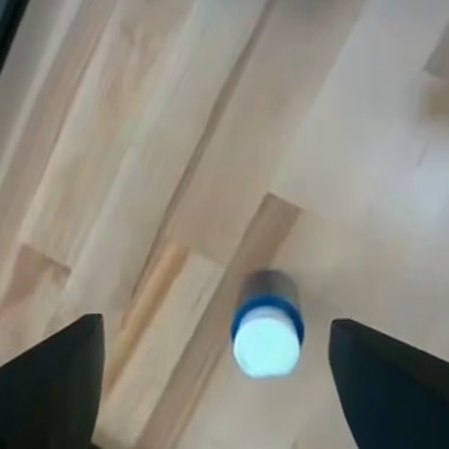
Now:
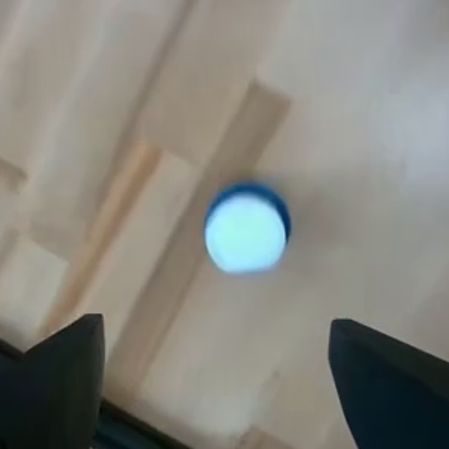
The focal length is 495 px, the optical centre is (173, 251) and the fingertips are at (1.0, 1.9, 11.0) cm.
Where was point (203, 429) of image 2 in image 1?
out of view
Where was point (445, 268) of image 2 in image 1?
[445, 350]
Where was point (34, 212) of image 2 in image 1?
[76, 303]
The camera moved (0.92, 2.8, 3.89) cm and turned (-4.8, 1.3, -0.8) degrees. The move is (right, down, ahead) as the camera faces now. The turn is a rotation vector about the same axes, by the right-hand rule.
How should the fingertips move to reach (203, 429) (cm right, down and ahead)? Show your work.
Same point in image 1: out of view, so can't triangulate
Depth ≈ 29.5 cm
Right of the camera = (x - centre x) × depth / focal length = (203 - 173) × 29.5 / 495 = 1.8 cm
Down from the camera = (y - centre y) × depth / focal length = (429 - 251) × 29.5 / 495 = 10.6 cm
Offset = (right, down, depth) - fingertips = (1.8, 10.6, 29.5) - (1.0, 1.9, 11.0) = (0.8, 8.7, 18.5) cm
Would closing now pinch that exact spot? no
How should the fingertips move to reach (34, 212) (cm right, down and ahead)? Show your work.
Same point in image 1: (76, 303)
Lens distortion: small
Corrected for the turn = (76, 303) rotated by (4.8, -1.3, 0.8) degrees = (64, 260)
Parallax in y = 260 - 212 = 48 px
Pixels from centre = 260 - 251 = 9 px
Depth = (focal length × move down - pixels from centre × move ahead) / parallax = (495 × 2.8 - 9 × 3.89) / 48 = (1386 - 35.01) / 48 = 1350.99 / 48 = 28.1 cm
Right of the camera = (x - centre x) × depth / focal length = (34 - 173) × 28.1 / 495 = -7.9 cm
Down from the camera = (y - centre y) × depth / focal length = (212 - 251) × 28.1 / 495 = -2.2 cm
Offset = (right, down, depth) - fingertips = (-7.9, -2.2, 28.1) - (1.0, 1.9, 11.0) = (-8.9, -4.1, 17.1) cm
Would closing now pinch that exact spot? no
